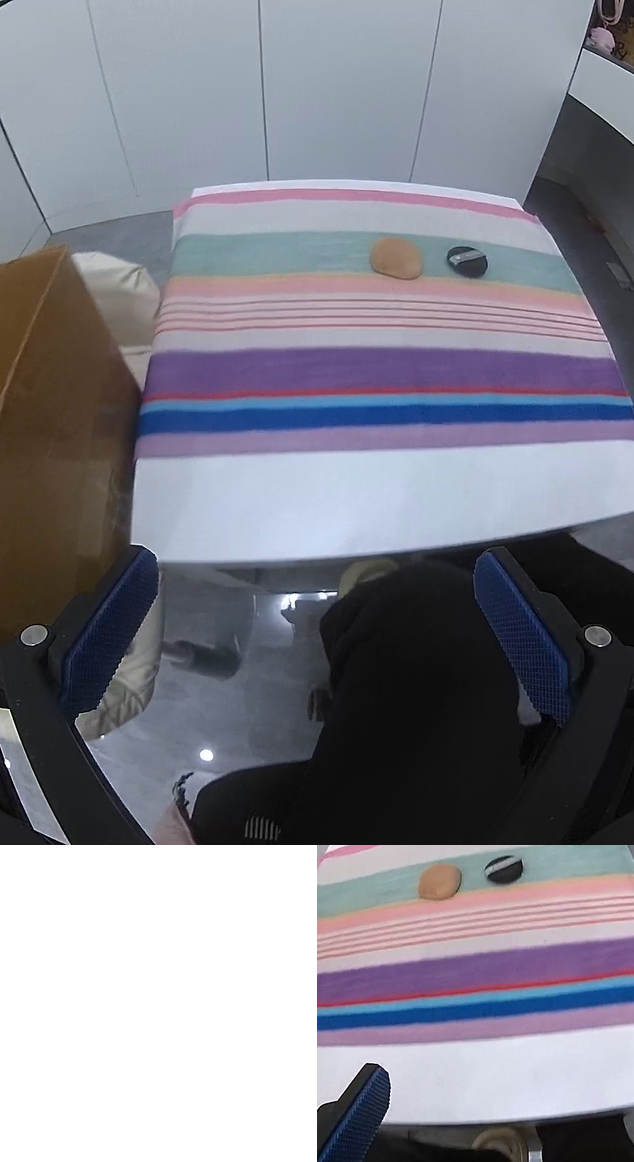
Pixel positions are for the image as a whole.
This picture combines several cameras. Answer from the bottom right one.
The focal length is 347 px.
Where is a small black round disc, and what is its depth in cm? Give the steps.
Location: (503, 870)
Edges: (485, 874), (523, 866)
Size in the image = √((523 − 485)² + (874 − 866)²) = 39 px
Actual size ≈ 5.6 cm
Depth = focal length × actual size / size in the image = 347 × 5.6 / 39 = 49.8 cm
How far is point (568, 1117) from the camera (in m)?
0.316
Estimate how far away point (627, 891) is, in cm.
44.0
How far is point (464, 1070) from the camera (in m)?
0.346
